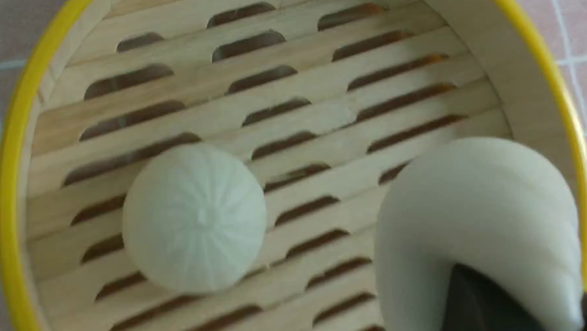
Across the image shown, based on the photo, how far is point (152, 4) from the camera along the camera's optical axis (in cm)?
24.4

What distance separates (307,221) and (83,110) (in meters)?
0.10

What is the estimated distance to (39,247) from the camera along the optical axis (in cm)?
21.1

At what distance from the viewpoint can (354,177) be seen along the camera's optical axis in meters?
0.26

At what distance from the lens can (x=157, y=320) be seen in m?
0.22

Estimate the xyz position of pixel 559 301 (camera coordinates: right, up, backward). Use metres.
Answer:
(0.039, -0.020, -0.088)

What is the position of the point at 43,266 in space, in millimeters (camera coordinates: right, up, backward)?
(-90, -36, -210)

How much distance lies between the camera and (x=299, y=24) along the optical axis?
0.875ft

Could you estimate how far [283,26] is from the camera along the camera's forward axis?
265 millimetres

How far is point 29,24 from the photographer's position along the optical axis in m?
0.25

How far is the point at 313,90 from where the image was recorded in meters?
0.26

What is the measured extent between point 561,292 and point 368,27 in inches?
7.77

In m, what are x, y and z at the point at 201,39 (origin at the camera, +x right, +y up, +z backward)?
(-0.039, 0.054, -0.250)

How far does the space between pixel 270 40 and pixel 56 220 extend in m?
0.12

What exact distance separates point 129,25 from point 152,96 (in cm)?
3.1

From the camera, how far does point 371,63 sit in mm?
268

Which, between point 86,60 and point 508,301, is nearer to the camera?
point 508,301

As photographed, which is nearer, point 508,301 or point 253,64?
point 508,301

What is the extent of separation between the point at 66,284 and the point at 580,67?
12.00 inches

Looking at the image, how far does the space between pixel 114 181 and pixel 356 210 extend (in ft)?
0.33
